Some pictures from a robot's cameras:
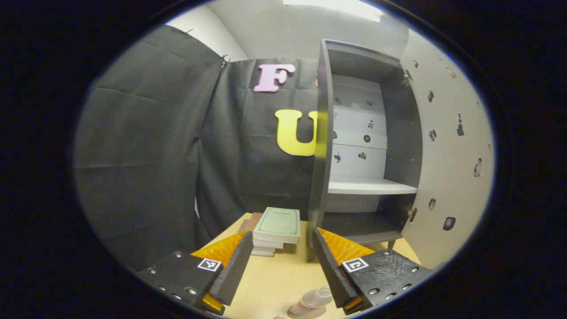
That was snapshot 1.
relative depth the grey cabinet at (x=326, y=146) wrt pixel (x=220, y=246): 27 cm
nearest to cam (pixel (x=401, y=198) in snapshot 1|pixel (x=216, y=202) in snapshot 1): Pixel (x=401, y=198) in snapshot 1
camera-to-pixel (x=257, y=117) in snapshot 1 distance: 91 cm
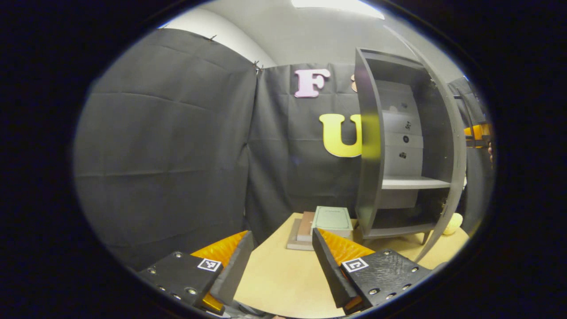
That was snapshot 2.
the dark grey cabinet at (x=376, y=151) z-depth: 42 cm
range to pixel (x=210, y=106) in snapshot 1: 88 cm
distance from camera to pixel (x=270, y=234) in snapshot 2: 107 cm
